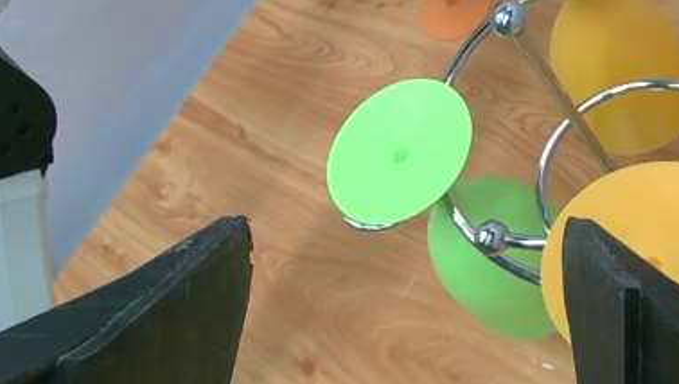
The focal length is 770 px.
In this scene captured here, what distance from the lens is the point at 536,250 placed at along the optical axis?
0.911ft

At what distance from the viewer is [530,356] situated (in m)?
0.526

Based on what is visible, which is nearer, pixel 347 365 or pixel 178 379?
pixel 178 379

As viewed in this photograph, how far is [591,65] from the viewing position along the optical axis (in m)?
0.409

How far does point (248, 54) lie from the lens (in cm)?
84.7

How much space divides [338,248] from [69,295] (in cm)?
31.9

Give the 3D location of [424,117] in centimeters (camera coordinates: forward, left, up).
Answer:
(35.2, -4.0, 3.4)

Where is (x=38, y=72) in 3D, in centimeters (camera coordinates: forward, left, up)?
(81.5, 30.1, 12.2)

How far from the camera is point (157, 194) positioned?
0.823 metres

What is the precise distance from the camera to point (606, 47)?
1.324ft

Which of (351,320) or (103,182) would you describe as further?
(103,182)

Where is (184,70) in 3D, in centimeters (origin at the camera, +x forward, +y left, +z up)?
(91.2, 17.6, 14.1)

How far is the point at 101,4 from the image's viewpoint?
826mm

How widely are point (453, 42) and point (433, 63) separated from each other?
2.7 centimetres

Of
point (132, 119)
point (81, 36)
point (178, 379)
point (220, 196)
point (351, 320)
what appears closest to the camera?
point (178, 379)

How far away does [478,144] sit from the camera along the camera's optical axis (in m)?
0.630

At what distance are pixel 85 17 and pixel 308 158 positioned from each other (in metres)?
0.292

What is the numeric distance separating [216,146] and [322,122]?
5.03 inches

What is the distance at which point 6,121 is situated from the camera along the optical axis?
1.451ft

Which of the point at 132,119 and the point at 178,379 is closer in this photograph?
the point at 178,379

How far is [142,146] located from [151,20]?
0.146 metres

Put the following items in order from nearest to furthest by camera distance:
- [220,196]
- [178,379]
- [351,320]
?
1. [178,379]
2. [351,320]
3. [220,196]

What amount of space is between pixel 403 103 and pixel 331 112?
0.378 meters
